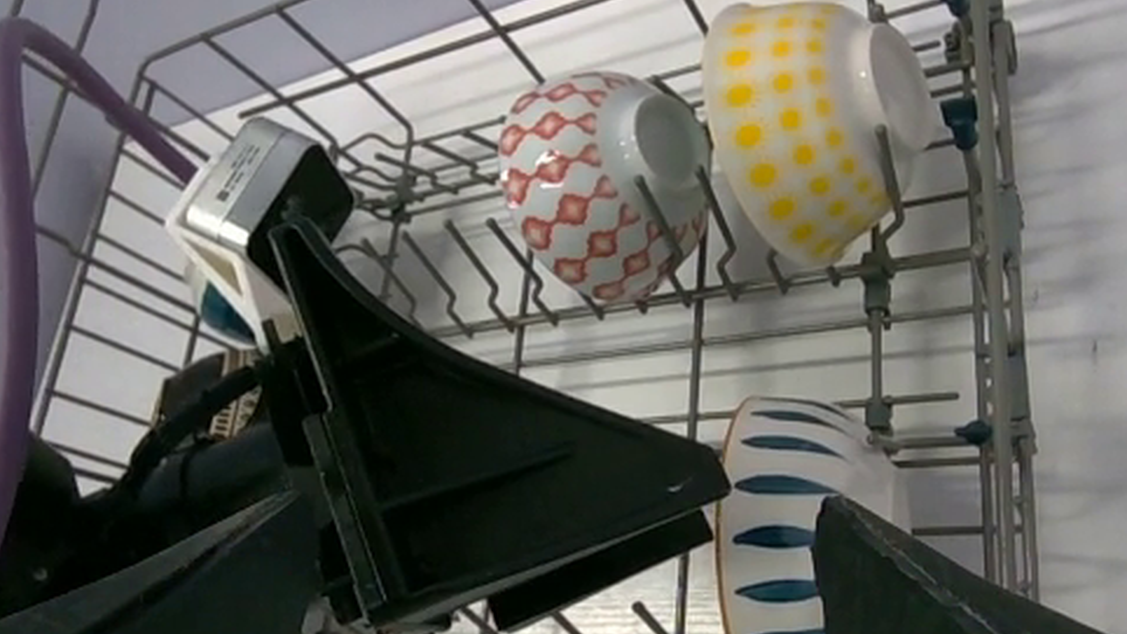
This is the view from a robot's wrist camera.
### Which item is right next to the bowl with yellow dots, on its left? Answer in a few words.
The bowl with the red pattern

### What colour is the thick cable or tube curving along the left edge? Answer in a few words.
Purple

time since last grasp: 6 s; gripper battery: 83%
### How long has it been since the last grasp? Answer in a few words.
6 seconds

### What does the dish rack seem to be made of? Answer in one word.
Metal

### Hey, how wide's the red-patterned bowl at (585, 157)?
Roughly 9.7 centimetres.

